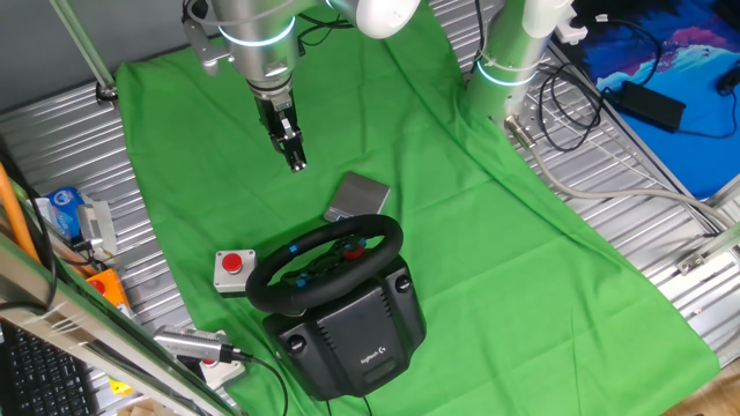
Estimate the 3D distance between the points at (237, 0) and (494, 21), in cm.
55.6
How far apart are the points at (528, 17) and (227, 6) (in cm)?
53.1
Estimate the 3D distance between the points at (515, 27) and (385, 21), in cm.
41.8
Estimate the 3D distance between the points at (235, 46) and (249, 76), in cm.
5.2
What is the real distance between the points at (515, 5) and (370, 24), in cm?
40.4
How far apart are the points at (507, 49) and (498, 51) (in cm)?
1.9
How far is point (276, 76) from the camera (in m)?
0.737
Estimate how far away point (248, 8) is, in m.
0.624
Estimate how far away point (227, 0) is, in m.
0.618
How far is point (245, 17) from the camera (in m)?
0.638
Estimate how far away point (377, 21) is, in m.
0.622
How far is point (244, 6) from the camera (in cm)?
62.1
